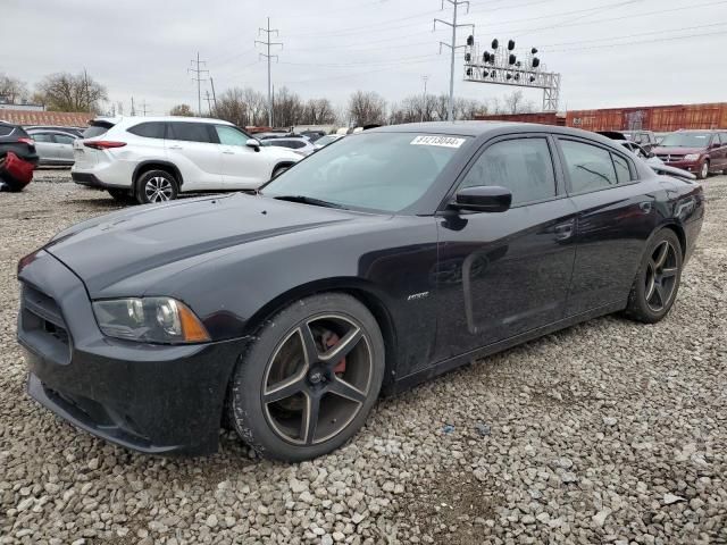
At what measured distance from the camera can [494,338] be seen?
10.1 ft

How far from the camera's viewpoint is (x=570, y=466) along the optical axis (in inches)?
97.4

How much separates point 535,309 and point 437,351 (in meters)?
0.82

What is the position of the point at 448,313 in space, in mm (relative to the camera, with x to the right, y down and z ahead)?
(419, 206, 2754)

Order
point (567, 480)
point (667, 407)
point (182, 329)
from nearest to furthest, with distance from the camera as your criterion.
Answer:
1. point (182, 329)
2. point (567, 480)
3. point (667, 407)

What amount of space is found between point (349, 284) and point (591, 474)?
1340 mm

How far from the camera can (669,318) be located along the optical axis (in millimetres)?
4445

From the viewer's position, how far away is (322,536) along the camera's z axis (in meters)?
2.02

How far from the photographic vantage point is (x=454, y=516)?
7.06 feet

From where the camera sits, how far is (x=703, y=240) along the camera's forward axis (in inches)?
307

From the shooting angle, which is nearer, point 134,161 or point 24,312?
point 24,312

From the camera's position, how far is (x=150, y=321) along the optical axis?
2018mm

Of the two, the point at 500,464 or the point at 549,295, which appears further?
the point at 549,295

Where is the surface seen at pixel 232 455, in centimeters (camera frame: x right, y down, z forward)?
(-58, 81, 246)

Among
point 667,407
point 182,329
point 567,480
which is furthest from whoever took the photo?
point 667,407

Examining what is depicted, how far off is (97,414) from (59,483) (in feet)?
1.25

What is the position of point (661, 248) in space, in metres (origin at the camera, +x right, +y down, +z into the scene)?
(2.27, -0.19, 4.23)

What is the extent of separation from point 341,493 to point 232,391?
0.61 metres

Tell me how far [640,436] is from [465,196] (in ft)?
4.77

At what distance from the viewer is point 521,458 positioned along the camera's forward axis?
8.30ft

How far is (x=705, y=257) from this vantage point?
6.68m

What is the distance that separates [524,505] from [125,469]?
1653 millimetres
